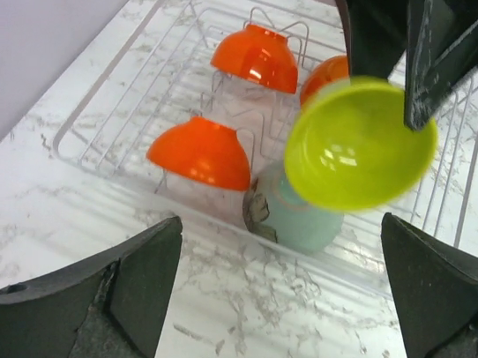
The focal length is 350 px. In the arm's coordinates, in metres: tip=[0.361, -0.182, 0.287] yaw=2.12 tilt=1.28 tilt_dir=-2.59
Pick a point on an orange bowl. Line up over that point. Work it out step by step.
Orange bowl: at (255, 54)
Where the gripper would land: (288, 288)
Offset right in the picture: about -0.033 m
Offset up in the picture: about 0.239 m
Picture right, in the arm's axes = (cos(yaw), sin(yaw)) = (cos(2.12), sin(2.12)) = (-0.522, 0.853)
Picture up, in the arm's axes = (-sin(yaw), cos(yaw)) = (-0.853, -0.522)
Move = offset right * picture right + offset up * picture up = -0.033 * (-0.522, 0.853) + 0.239 * (-0.853, -0.522) = (-0.187, -0.153) m
New position = tip + move = (0.361, -0.182) + (-0.187, -0.153) = (0.174, -0.335) m
Length of the move = sqrt((-0.187)^2 + (-0.153)^2) = 0.242 m
Lined up before the move (within 0.02 m)? 0.242 >= 0.02, so no
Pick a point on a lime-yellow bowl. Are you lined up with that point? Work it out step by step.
Lime-yellow bowl: at (353, 157)
Where the gripper would land: (288, 288)
Offset right in the picture: about 0.053 m
Offset up in the picture: about 0.080 m
Picture right, in the arm's axes = (cos(yaw), sin(yaw)) = (cos(2.12), sin(2.12)) = (-0.522, 0.853)
Picture up, in the arm's axes = (-sin(yaw), cos(yaw)) = (-0.853, -0.522)
Move = offset right * picture right + offset up * picture up = 0.053 * (-0.522, 0.853) + 0.080 * (-0.853, -0.522) = (-0.096, 0.003) m
New position = tip + move = (0.361, -0.182) + (-0.096, 0.003) = (0.265, -0.179) m
Length of the move = sqrt((-0.096)^2 + 0.003^2) = 0.096 m
Lined up (within 0.02 m)? 0.096 >= 0.02, so no
